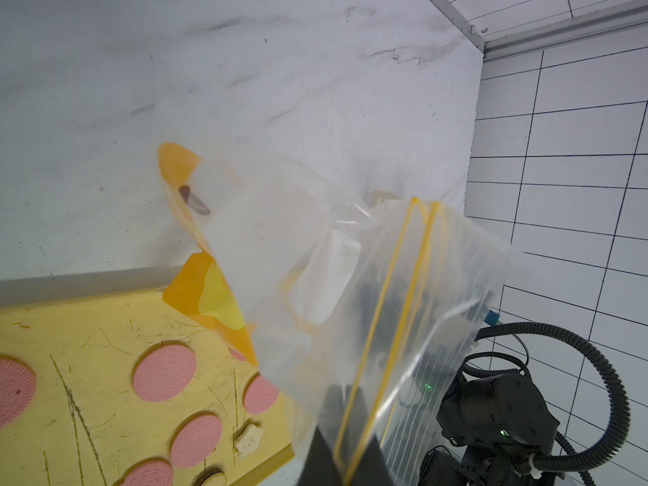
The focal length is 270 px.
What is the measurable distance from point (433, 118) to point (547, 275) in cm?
39.7

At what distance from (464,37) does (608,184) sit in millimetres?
365

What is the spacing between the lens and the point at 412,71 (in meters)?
0.39

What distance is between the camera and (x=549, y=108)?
523mm

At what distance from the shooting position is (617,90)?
0.45 m

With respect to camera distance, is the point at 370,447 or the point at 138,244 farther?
the point at 138,244

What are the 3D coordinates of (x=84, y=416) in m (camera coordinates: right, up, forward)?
(-0.165, -0.112, 0.197)

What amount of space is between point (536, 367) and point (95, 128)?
80.6 centimetres

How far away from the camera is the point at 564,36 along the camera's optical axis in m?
0.48

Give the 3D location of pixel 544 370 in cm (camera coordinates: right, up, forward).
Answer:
(48.5, -26.3, 57.0)

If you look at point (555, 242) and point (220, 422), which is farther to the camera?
point (555, 242)

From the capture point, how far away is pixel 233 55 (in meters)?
0.22

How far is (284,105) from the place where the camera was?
0.26m

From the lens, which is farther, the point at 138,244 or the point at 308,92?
the point at 308,92

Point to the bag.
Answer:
[358,273]

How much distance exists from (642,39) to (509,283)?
458mm

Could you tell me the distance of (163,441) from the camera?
237mm

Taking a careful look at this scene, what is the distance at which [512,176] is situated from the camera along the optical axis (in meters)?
0.58
